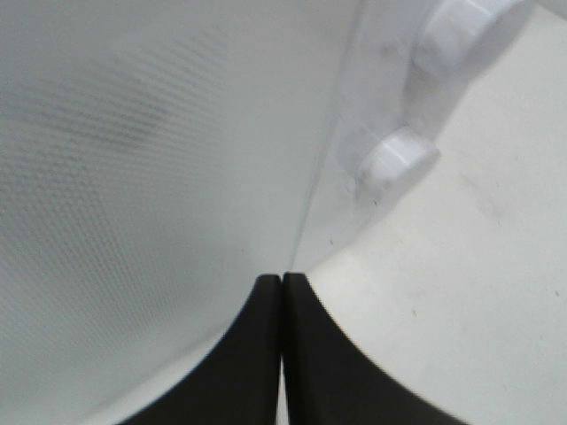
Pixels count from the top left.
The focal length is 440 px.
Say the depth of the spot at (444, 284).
28.6 cm.

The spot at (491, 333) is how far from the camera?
27.1 cm.

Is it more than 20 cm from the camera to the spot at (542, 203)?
Yes.

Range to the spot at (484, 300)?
28.2 cm.

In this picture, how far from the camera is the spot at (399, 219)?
31.7 cm.

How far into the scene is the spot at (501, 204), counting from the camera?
32.5 cm.

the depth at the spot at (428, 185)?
33.3 cm.

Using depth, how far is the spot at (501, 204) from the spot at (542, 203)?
3.2 cm.

